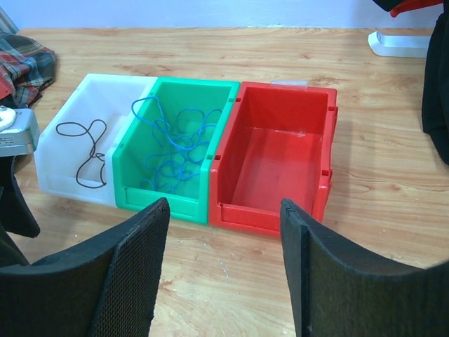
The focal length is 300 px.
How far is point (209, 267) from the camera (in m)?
0.340
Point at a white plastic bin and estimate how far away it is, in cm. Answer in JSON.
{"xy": [104, 95], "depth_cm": 47.0}
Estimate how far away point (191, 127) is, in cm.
46.3
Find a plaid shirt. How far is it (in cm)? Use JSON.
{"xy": [9, 54], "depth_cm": 57.2}
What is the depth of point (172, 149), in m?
0.443
